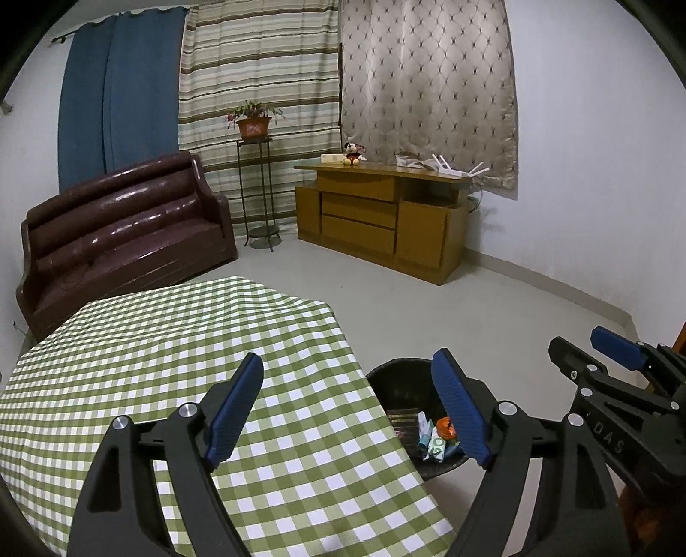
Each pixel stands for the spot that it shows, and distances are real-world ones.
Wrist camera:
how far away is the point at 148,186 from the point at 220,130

approx 0.84 m

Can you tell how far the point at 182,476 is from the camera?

Somewhere near 0.04 m.

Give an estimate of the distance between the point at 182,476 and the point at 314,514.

Estimated: 0.18 m.

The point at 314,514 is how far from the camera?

About 0.16 m from the camera.

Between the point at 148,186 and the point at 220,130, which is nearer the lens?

The point at 148,186, it seems.

